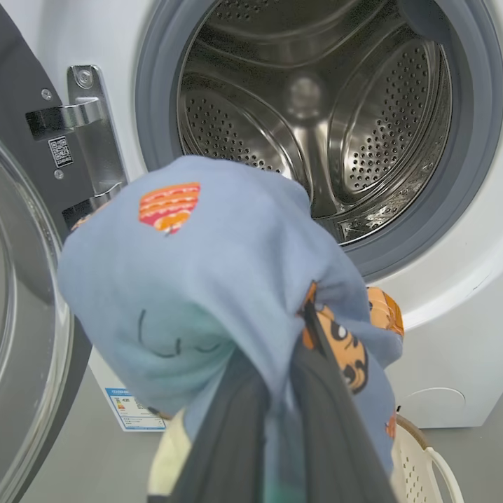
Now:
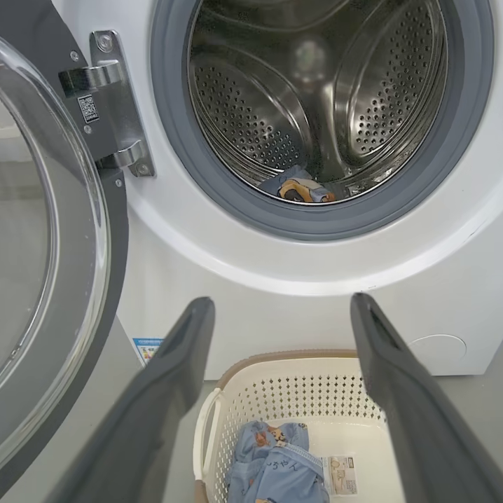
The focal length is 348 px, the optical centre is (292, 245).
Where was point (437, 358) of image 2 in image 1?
[434, 410]
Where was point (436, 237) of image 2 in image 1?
[437, 289]
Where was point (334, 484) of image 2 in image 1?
out of view
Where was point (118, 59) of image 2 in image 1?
[99, 96]
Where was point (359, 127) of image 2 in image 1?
[353, 164]
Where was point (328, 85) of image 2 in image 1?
[323, 122]
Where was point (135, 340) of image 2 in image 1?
[108, 391]
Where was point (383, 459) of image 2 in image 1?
out of view
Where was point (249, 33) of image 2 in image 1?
[242, 66]
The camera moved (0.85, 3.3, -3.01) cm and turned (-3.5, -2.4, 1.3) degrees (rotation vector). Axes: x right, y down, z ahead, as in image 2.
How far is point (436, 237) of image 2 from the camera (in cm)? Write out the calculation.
In image 1: (437, 289)
Lens distortion: small
With the camera's turn undone = (437, 289) rotated by (3.5, 2.4, -1.3) degrees = (454, 265)
Shift in y = 265 − 237 = 28 px
Pixels from centre = 265 − 245 = 20 px
Depth = (focal length × move down − pixels from centre × move ahead) ÷ shift = (348 × 3.3 − 20 × (-3.01)) ÷ 28 = (1148.4 − (-60.2)) ÷ 28 = 1208.6 ÷ 28 = 43.2 cm
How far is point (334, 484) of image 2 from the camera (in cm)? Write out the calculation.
In image 1: out of view, so can't triangulate
Depth by eye ≈ 46.2 cm
